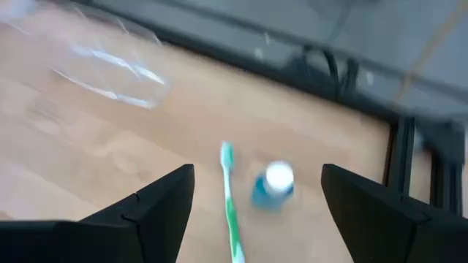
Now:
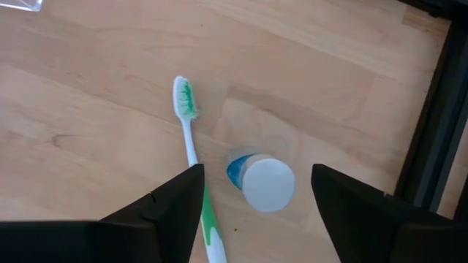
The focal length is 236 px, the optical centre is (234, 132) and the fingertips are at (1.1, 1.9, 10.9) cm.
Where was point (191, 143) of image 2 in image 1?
[228, 182]
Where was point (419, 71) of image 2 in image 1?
[377, 153]
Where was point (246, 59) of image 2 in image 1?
[266, 138]
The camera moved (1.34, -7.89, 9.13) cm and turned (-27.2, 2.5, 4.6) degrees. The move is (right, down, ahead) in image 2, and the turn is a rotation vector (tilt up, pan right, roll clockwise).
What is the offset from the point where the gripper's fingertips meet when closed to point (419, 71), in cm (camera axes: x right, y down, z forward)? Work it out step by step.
Same point in image 1: (377, 153)
Lens distortion: small
With the camera's turn undone = (377, 153) rotated by (27.2, -2.5, -4.6) degrees = (371, 25)
Disparity in x = 371 - 419 = -48 px
Pixels from centre = 371 - 234 = 137 px
Depth = (focal length * move right - pixels from centre * move ahead) / disparity = (236 * 1.34 - 137 * 9.13) / (-48) = (316.24 - 1250.81) / (-48) = -934.57 / (-48) = 19.5 cm
Right of the camera ≈ 15.5 cm
Down from the camera ≈ -5.1 cm
Offset = (right, down, depth) - fingertips = (15.5, -5.1, 19.5) - (1.1, 1.9, 10.9) = (14.4, -7.0, 8.6) cm
Would the fingertips close on that exact spot? no
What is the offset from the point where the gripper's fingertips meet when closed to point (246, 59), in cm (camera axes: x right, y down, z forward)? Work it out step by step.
Same point in image 1: (266, 138)
Lens distortion: small
With the camera's turn undone = (266, 138) rotated by (27.2, -2.5, -4.6) degrees = (254, 16)
Disparity in y = 16 - 59 = -43 px
Pixels from centre = 16 - 132 = -116 px
Depth = (focal length * move down - pixels from centre * move ahead) / disparity = (236 * (-7.89) - (-116) * 9.13) / (-43) = (-1862.04 - (-1059.08)) / (-43) = -802.96 / (-43) = 18.7 cm
Right of the camera = (x - centre x) * depth / focal length = (246 - 234) * 18.7 / 236 = 1.0 cm
Down from the camera = (y - centre y) * depth / focal length = (59 - 132) * 18.7 / 236 = -5.8 cm
Offset = (right, down, depth) - fingertips = (1.0, -5.8, 18.7) - (1.1, 1.9, 10.9) = (-0.1, -7.7, 7.8) cm
Would the fingertips close on that exact spot? no
